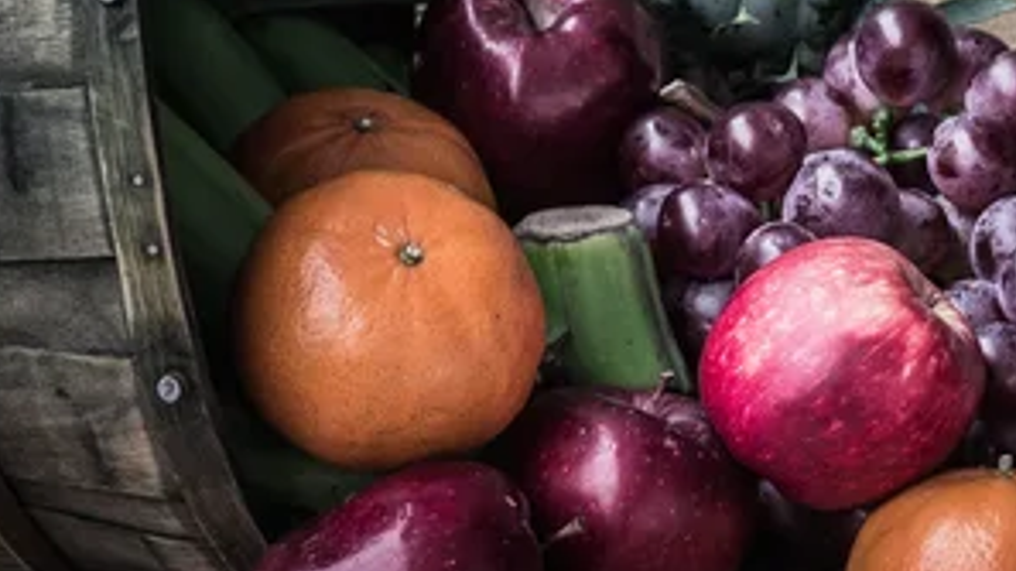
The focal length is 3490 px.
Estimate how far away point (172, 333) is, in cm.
78.9
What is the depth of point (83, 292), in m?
0.796
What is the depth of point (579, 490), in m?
0.838
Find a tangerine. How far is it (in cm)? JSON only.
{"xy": [388, 323], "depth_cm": 82.4}
